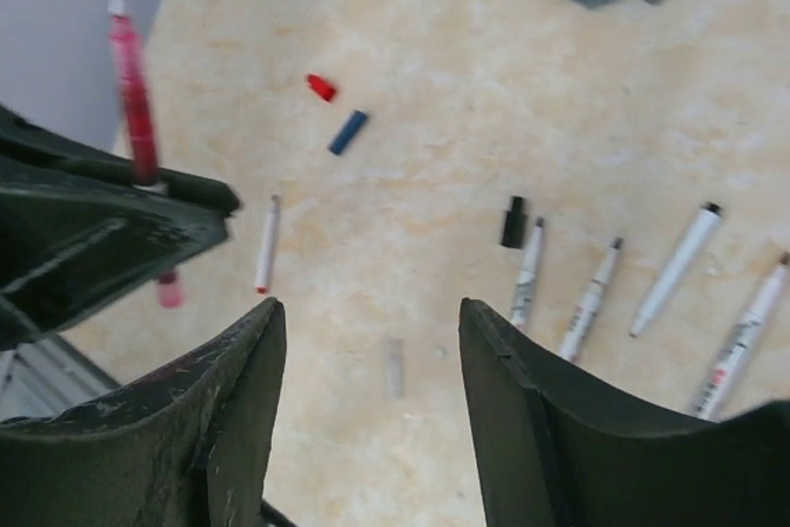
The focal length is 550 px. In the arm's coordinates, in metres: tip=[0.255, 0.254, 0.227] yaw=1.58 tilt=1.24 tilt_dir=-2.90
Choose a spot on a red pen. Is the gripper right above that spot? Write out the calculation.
Red pen: pixel (125, 39)
Going straight down, the gripper lands at: (576, 361)
Offset right in the image ≈ -0.058 m
Offset up in the image ≈ 0.081 m
Image right, in the arm's axes = (cos(yaw), sin(yaw)) = (cos(1.58), sin(1.58)) = (-0.009, 1.000)
Image up, in the arm's axes = (-sin(yaw), cos(yaw)) = (-1.000, -0.009)
Move = offset right × image right + offset up × image up = -0.058 × (-0.009, 1.000) + 0.081 × (-1.000, -0.009) = (-0.080, -0.059) m
Goal = tip + move = (0.255, 0.254) + (-0.080, -0.059) = (0.175, 0.195) m
Length of the move = √((-0.080)² + (-0.059)²) = 0.099 m
Lined up (within 0.02 m)? 0.099 ≥ 0.02, so no
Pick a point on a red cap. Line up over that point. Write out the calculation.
Red cap: pixel (322, 88)
Going straight down, the gripper lands at: (576, 361)
Offset right in the image ≈ -0.187 m
Offset up in the image ≈ 0.236 m
Image right, in the arm's axes = (cos(yaw), sin(yaw)) = (cos(1.58), sin(1.58)) = (-0.009, 1.000)
Image up, in the arm's axes = (-sin(yaw), cos(yaw)) = (-1.000, -0.009)
Move = offset right × image right + offset up × image up = -0.187 × (-0.009, 1.000) + 0.236 × (-1.000, -0.009) = (-0.234, -0.189) m
Goal = tip + move = (0.255, 0.254) + (-0.234, -0.189) = (0.021, 0.065) m
Length of the move = √((-0.234)² + (-0.189)²) = 0.301 m
Lined up to begin with (within 0.02 m)? 0.301 ≥ 0.02, so no
